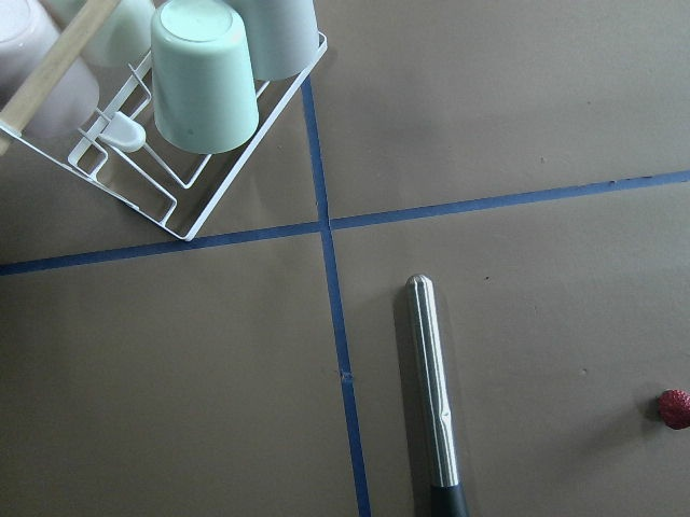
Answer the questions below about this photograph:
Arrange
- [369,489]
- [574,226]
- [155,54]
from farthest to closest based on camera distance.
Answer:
[574,226]
[369,489]
[155,54]

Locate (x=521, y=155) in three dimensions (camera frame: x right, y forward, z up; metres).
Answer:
(0.160, 0.457, 0.097)

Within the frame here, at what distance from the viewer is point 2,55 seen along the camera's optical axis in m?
0.301

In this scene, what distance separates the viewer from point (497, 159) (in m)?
0.457

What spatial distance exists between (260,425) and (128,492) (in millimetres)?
122

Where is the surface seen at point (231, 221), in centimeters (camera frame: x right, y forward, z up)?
(-10.2, 44.8, 3.6)

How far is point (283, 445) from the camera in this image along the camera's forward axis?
42.4 cm

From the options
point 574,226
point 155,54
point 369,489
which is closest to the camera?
point 155,54

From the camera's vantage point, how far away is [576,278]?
17.43 inches

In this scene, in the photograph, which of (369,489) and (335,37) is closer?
(369,489)

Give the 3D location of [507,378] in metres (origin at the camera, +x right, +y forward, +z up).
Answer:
(0.139, 0.431, -0.101)

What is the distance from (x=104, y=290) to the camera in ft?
1.443

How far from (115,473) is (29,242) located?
0.706 ft

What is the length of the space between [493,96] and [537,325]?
0.213 m

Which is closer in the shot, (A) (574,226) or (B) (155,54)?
(B) (155,54)

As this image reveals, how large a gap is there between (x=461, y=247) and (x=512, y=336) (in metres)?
0.089

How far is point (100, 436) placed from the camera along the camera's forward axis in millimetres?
424

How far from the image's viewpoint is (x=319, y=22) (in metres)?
0.473

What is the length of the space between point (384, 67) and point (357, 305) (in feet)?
0.732

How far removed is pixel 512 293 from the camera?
0.441m

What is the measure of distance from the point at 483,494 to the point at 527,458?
48 millimetres

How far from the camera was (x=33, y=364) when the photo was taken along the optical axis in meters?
0.431
